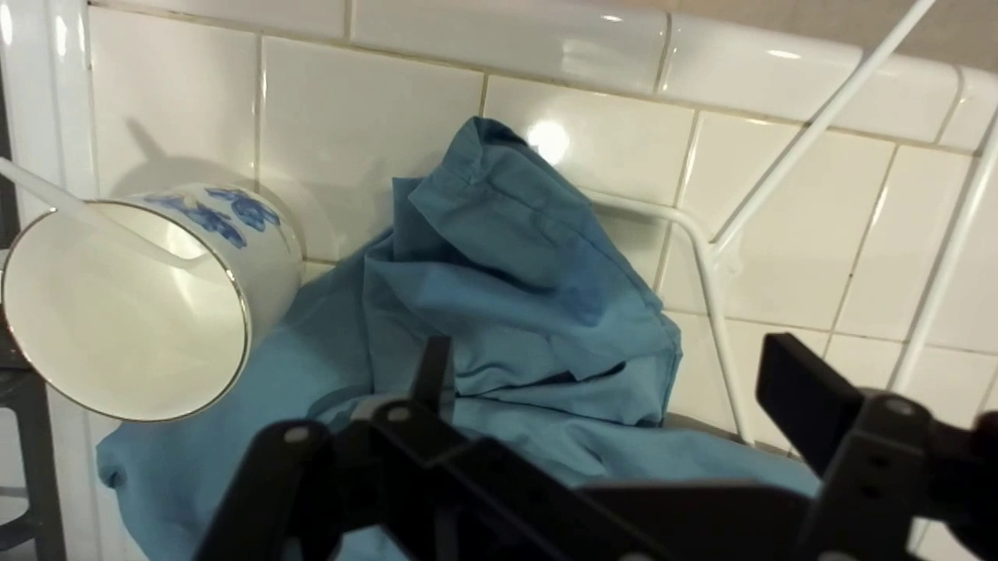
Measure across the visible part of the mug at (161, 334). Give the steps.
Physical size ~ 8.7 cm
Endpoints: (136, 195), (176, 418)
Size in the image = sqrt((176 - 136)**2 + (418 - 195)**2) = 227 px
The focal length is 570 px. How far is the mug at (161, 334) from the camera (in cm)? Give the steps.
Distance = focal length * physical size / size in the image = 570 * 8.7 / 227 = 21.8 cm
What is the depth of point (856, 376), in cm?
35.1
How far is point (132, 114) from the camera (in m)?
0.290
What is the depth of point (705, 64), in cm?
29.0
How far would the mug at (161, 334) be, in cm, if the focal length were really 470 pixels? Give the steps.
Distance = focal length * physical size / size in the image = 470 * 8.7 / 227 = 18.0 cm
